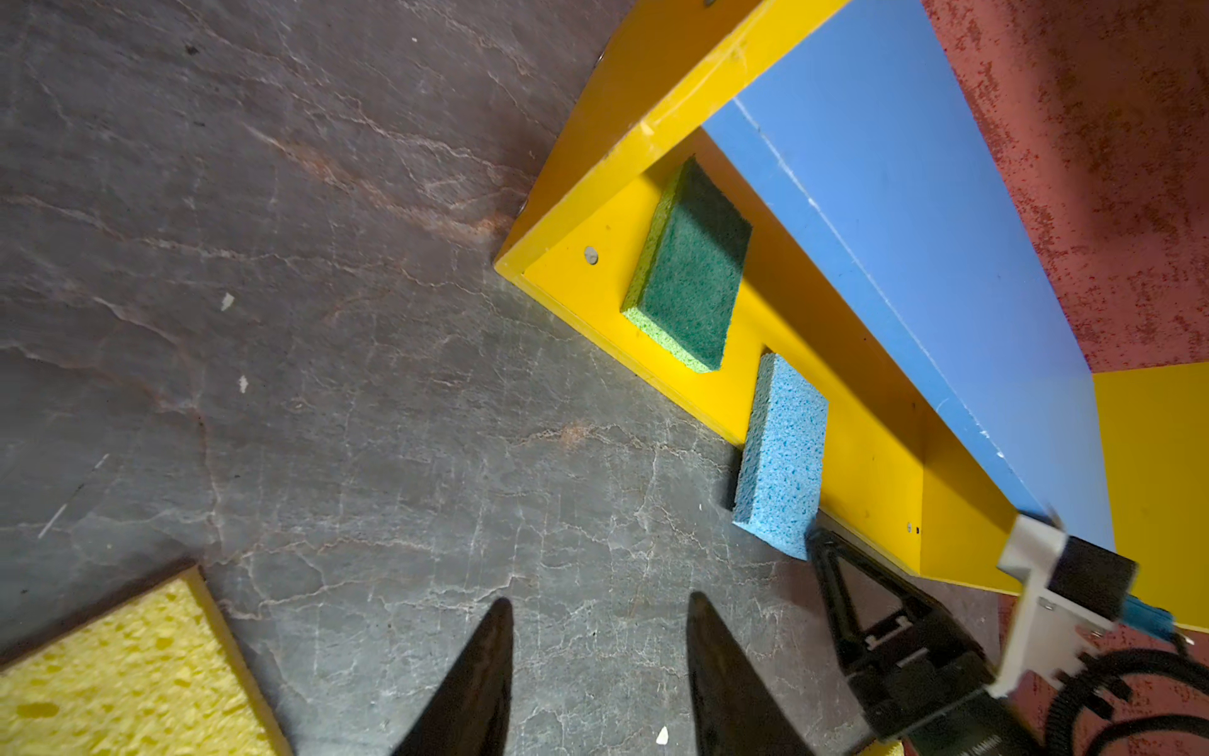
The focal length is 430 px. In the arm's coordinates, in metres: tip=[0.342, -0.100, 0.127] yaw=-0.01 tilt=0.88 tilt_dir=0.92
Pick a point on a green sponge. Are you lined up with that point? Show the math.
Green sponge: pixel (677, 305)
Spot straight below the gripper: (440, 546)
Gap right in the image ≈ 0.119 m
Gap up in the image ≈ 0.118 m
Image right, in the arm's axes = (cos(yaw), sin(yaw)) = (cos(-0.01), sin(-0.01)) = (1.000, -0.010)
Image up, in the arm's axes = (-sin(yaw), cos(yaw)) = (0.010, 1.000)
Move = gap right · image right + gap up · image up = 0.119 · (1.000, -0.010) + 0.118 · (0.010, 1.000) = (0.120, 0.117) m
New position = tip + move = (0.342, -0.100) + (0.120, 0.117) = (0.462, 0.017) m
Distance to move = √(0.120² + 0.117²) = 0.168 m
Lined up (within 0.02 m)? 0.168 ≥ 0.02, so no
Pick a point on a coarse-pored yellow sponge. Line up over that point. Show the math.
Coarse-pored yellow sponge: pixel (145, 683)
Spot straight below the gripper: (440, 546)
Gap right in the image ≈ -0.086 m
Gap up in the image ≈ -0.026 m
Image right, in the arm's axes = (cos(yaw), sin(yaw)) = (cos(-0.01), sin(-0.01)) = (1.000, -0.010)
Image up, in the arm's axes = (-sin(yaw), cos(yaw)) = (0.010, 1.000)
Move = gap right · image right + gap up · image up = -0.086 · (1.000, -0.010) + (-0.026) · (0.010, 1.000) = (-0.086, -0.025) m
New position = tip + move = (0.342, -0.100) + (-0.086, -0.025) = (0.256, -0.125) m
Distance to move = √((-0.086)² + (-0.025)²) = 0.090 m
Lined up already (within 0.02 m)? 0.090 ≥ 0.02, so no
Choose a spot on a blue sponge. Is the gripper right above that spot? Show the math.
Blue sponge: pixel (787, 431)
Spot straight below the gripper: (440, 546)
Gap right in the image ≈ 0.231 m
Gap up in the image ≈ 0.053 m
Image right, in the arm's axes = (cos(yaw), sin(yaw)) = (cos(-0.01), sin(-0.01)) = (1.000, -0.010)
Image up, in the arm's axes = (-sin(yaw), cos(yaw)) = (0.010, 1.000)
Move = gap right · image right + gap up · image up = 0.231 · (1.000, -0.010) + 0.053 · (0.010, 1.000) = (0.232, 0.051) m
New position = tip + move = (0.342, -0.100) + (0.232, 0.051) = (0.574, -0.049) m
Distance to move = √(0.232² + 0.051²) = 0.238 m
Lined up (within 0.02 m)? 0.238 ≥ 0.02, so no
